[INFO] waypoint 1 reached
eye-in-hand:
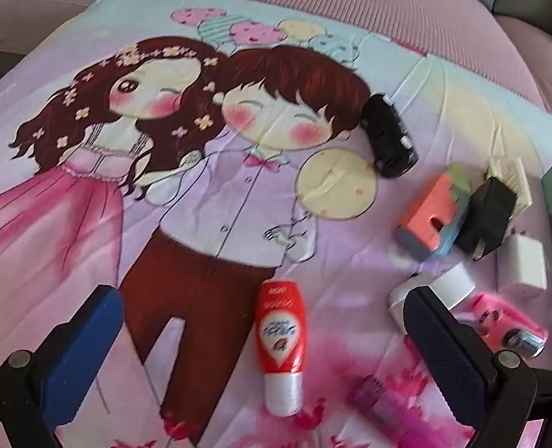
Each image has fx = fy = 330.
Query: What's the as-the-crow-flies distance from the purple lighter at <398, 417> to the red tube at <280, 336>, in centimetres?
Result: 8.6 cm
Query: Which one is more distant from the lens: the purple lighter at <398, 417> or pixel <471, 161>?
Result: pixel <471, 161>
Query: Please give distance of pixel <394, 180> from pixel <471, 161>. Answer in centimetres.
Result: 9.4 cm
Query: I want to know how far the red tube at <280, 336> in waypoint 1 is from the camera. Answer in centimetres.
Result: 16.6 cm
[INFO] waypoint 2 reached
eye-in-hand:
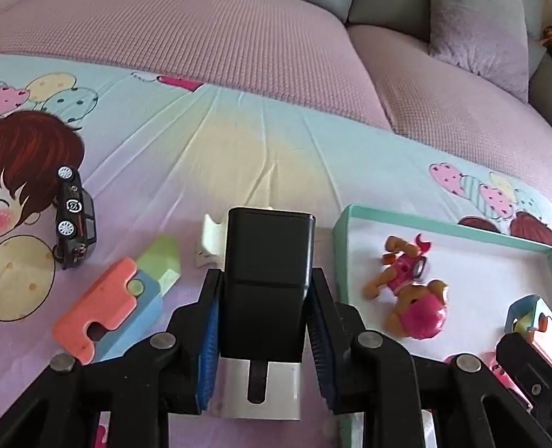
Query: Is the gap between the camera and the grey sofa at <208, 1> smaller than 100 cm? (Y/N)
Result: Y
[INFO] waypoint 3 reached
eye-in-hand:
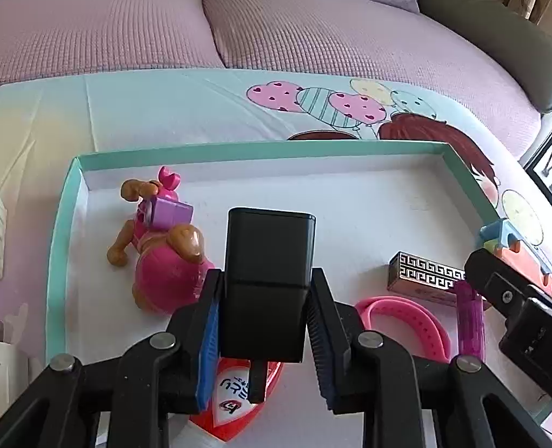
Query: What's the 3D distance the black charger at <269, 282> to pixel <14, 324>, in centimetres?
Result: 14.9 cm
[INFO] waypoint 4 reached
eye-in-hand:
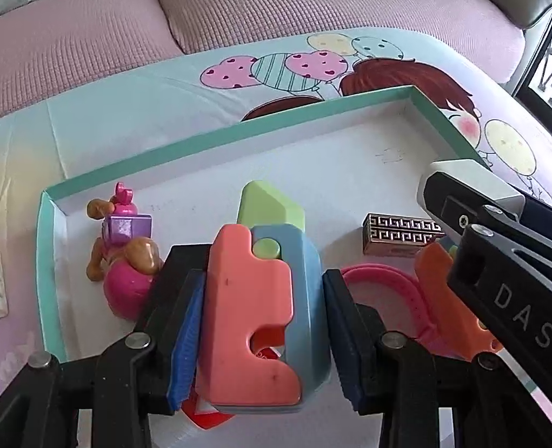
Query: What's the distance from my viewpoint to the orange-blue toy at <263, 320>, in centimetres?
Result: 10.2 cm
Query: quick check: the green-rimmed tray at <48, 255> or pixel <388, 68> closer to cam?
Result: the green-rimmed tray at <48, 255>
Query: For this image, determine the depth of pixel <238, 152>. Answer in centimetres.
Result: 22.3 cm
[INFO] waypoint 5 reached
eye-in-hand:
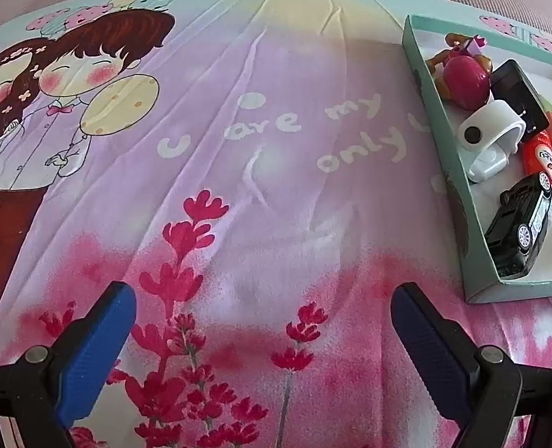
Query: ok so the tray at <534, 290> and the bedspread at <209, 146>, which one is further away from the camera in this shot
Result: the bedspread
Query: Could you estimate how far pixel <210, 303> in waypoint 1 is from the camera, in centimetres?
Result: 18.5 cm
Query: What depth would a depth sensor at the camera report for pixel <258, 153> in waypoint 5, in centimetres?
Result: 19.0 cm
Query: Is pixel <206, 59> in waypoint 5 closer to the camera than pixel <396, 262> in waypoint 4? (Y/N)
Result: N
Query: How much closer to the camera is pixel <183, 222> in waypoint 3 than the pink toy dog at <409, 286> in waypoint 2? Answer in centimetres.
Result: 5.4 cm
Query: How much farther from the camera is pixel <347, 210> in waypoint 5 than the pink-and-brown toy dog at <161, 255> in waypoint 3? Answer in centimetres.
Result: 3.2 cm
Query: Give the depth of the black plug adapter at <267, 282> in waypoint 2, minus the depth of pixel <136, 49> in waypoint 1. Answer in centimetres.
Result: -17.2 cm
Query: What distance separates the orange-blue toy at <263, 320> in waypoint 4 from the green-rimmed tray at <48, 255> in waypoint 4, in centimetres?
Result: 14.5 cm
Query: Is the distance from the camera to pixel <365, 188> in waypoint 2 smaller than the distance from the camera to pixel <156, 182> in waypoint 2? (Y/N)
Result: N
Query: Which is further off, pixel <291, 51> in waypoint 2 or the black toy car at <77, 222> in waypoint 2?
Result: pixel <291, 51> in waypoint 2
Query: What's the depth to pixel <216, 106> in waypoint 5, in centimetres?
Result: 21.0 cm
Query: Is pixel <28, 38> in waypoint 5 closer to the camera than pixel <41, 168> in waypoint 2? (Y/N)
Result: N
